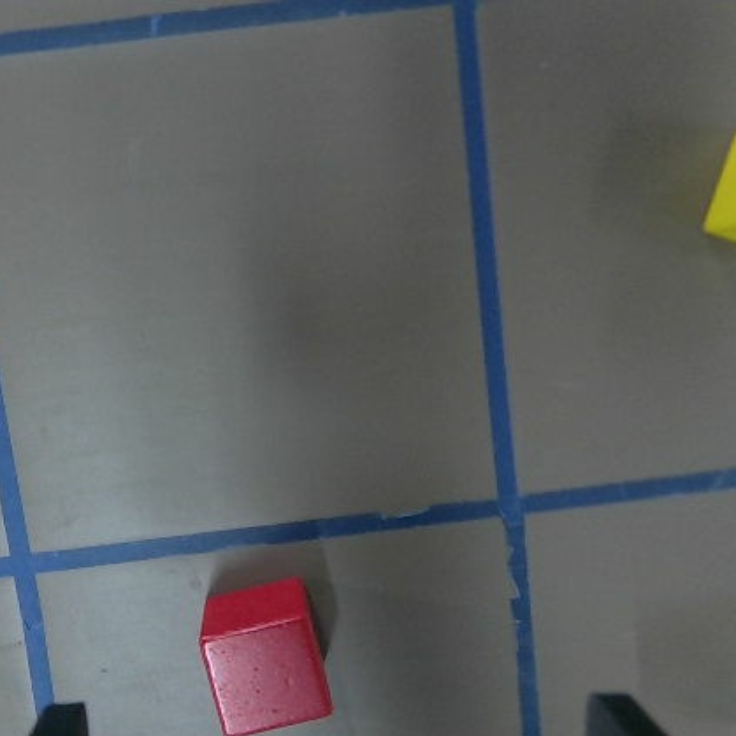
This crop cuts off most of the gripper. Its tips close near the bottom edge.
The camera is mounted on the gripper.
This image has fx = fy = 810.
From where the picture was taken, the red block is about 353 millimeters away.
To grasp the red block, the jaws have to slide left.
